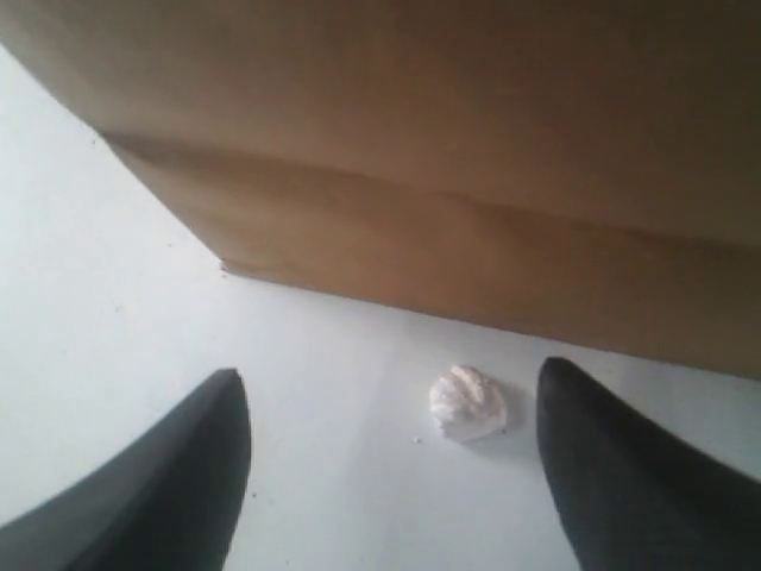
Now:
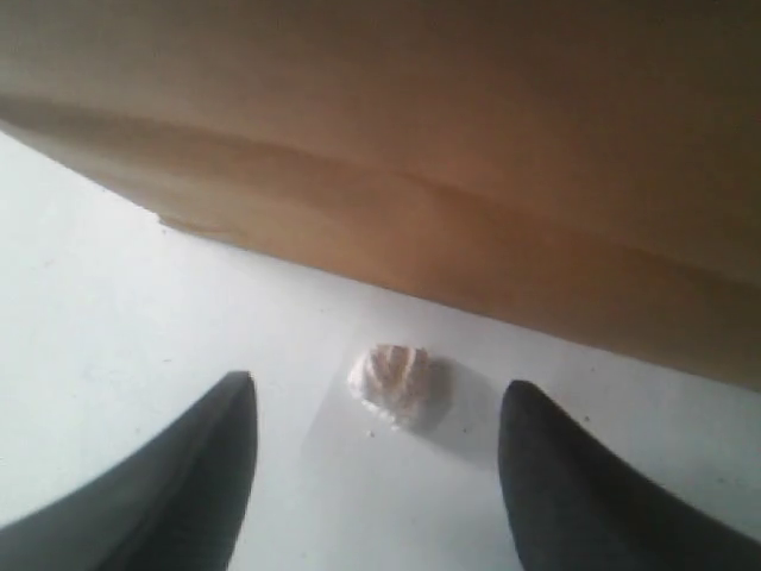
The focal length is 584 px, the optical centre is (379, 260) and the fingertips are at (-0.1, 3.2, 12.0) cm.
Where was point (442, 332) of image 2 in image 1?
[490, 353]
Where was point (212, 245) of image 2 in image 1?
[264, 286]
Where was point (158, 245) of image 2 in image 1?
[218, 288]
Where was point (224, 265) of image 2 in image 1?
[279, 303]
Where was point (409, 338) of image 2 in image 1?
[460, 361]
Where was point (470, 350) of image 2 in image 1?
[524, 369]
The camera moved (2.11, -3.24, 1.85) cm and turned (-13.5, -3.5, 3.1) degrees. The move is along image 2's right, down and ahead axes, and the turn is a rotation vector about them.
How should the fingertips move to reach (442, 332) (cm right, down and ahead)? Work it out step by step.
Same point in image 1: (490, 353)
Lens distortion: small
Without the rotation = (490, 353) rotated by (13.5, 3.5, -3.1) degrees = (528, 208)
Disparity in y = 208 - 332 = -124 px
Pixels from centre = 208 - 260 = -52 px
Depth = (focal length · move down - pixels from centre · move ahead) / disparity = (584 · (-3.24) - (-52) · 1.85) / (-124) = (-1892.16 - (-96.2)) / (-124) = -1795.96 / (-124) = 14.5 cm
Right of the camera = (x - centre x) · depth / focal length = (442 - 379) · 14.5 / 584 = 1.6 cm
Down from the camera = (y - centre y) · depth / focal length = (332 - 260) · 14.5 / 584 = 1.8 cm
Offset = (right, down, depth) - fingertips = (1.6, 1.8, 14.5) - (-0.1, 3.2, 12.0) = (1.7, -1.4, 2.5) cm
If I closed now, would that point be between the fingertips? no
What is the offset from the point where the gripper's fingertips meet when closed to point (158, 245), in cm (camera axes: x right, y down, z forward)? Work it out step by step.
Same point in image 1: (218, 288)
Lens distortion: small
Without the rotation = (218, 288) rotated by (13.5, 3.5, -3.1) degrees = (252, 158)
Disparity in x = 252 - 158 = 94 px
Pixels from centre = 252 - 379 = -127 px
Depth = (focal length · move right - pixels from centre · move ahead) / disparity = (584 · 2.11 - (-127) · 1.85) / 94 = (1232.24 - (-234.95)) / 94 = 1467.19 / 94 = 15.6 cm
Right of the camera = (x - centre x) · depth / focal length = (158 - 379) · 15.6 / 584 = -5.9 cm
Down from the camera = (y - centre y) · depth / focal length = (245 - 260) · 15.6 / 584 = -0.4 cm
Offset = (right, down, depth) - fingertips = (-5.9, -0.4, 15.6) - (-0.1, 3.2, 12.0) = (-5.8, -3.6, 3.6) cm
If I closed now, would that point be between the fingertips? no
